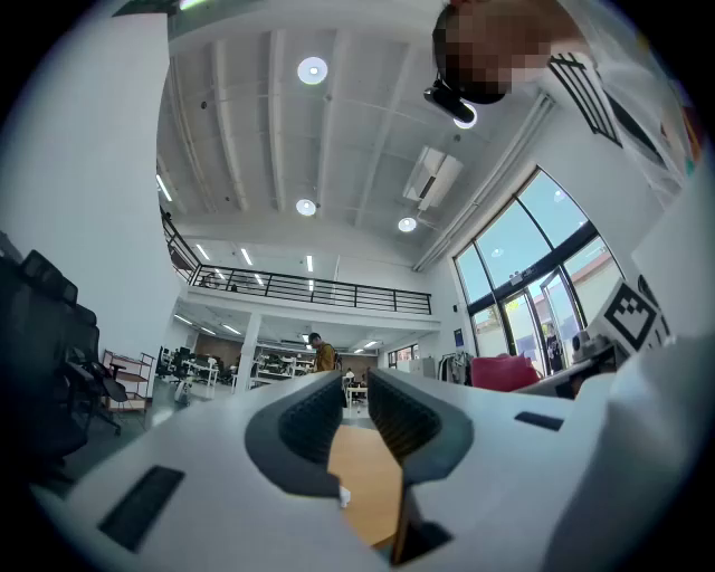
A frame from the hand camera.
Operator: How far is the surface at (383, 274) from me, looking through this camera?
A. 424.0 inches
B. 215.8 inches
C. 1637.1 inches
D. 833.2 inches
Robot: B
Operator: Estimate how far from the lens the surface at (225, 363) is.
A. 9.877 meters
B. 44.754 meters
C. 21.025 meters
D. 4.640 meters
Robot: D
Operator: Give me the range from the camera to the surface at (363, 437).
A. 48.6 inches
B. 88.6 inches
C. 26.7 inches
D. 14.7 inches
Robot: C
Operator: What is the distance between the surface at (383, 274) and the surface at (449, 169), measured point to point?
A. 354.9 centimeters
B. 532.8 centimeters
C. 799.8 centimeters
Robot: A
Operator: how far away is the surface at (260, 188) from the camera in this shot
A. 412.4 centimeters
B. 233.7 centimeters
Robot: A
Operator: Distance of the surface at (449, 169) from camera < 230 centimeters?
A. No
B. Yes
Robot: A
